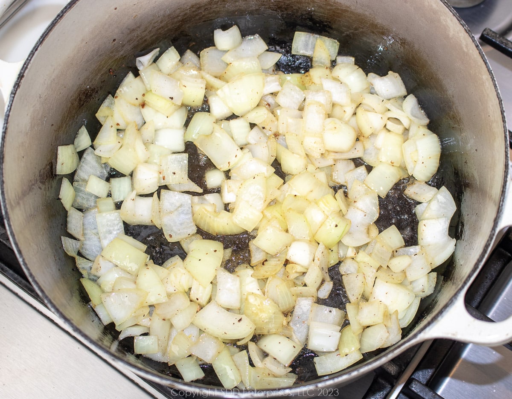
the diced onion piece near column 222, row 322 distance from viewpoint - 36.7 cm
